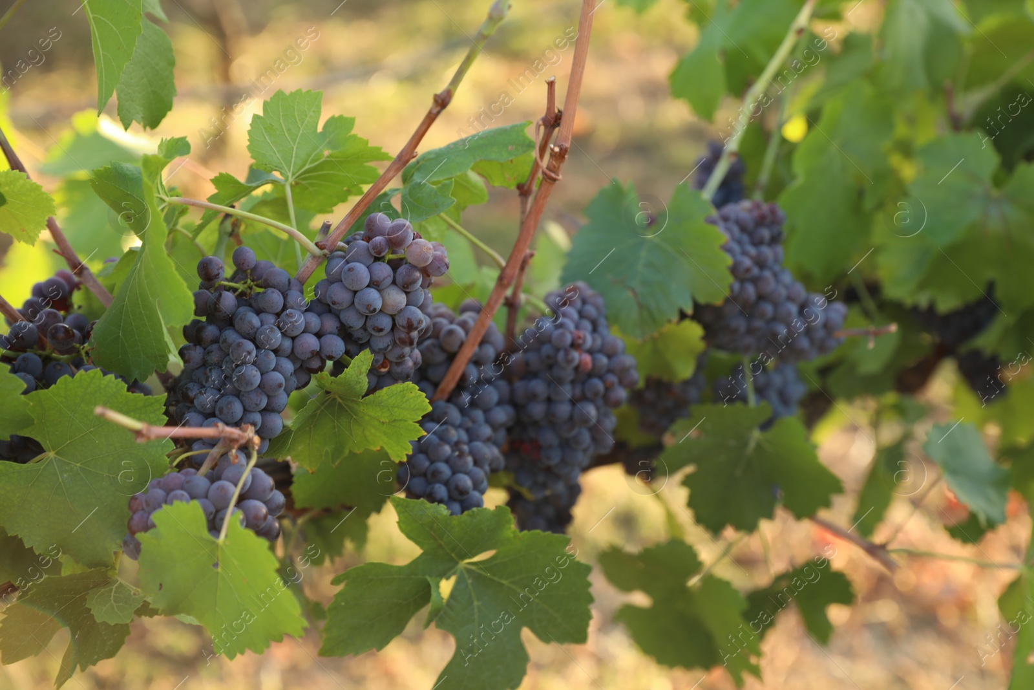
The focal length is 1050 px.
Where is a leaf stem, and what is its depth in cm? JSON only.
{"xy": [248, 217], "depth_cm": 55.5}
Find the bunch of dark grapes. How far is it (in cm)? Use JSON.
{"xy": [565, 405], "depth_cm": 70.6}
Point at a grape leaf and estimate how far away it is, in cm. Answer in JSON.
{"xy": [144, 282], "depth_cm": 53.2}
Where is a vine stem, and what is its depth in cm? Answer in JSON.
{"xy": [180, 431], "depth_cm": 49.3}
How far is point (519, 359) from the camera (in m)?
0.712
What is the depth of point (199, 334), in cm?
55.4
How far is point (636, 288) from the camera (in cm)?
77.7
